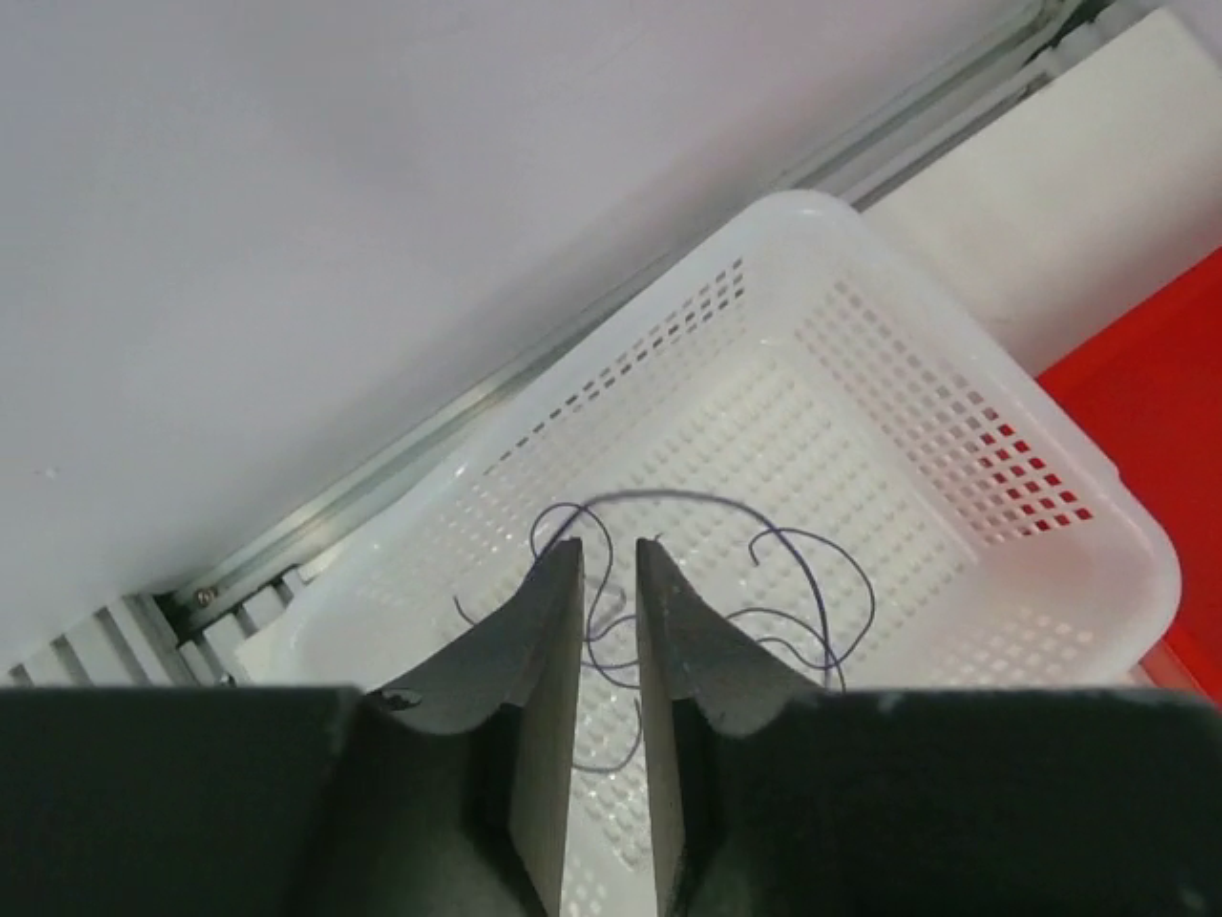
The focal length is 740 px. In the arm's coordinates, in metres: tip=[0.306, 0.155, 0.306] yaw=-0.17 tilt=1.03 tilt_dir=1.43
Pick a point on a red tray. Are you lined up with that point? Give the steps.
Red tray: pixel (1138, 386)
Going straight down, the gripper lands at: (612, 582)
Offset right in the picture ~ 0.319 m
Offset up in the picture ~ 0.116 m
Picture right, in the arm's axes = (cos(yaw), sin(yaw)) = (cos(-0.17), sin(-0.17)) = (0.986, -0.169)
Picture up, in the arm's axes = (-sin(yaw), cos(yaw)) = (0.169, 0.986)
Move = offset right * picture right + offset up * picture up = 0.319 * (0.986, -0.169) + 0.116 * (0.169, 0.986) = (0.334, 0.060) m
New position = tip + move = (0.306, 0.155) + (0.334, 0.060) = (0.640, 0.215) m
Length of the move = sqrt(0.334**2 + 0.060**2) = 0.339 m
Lined up (within 0.02 m)? 0.339 >= 0.02, so no
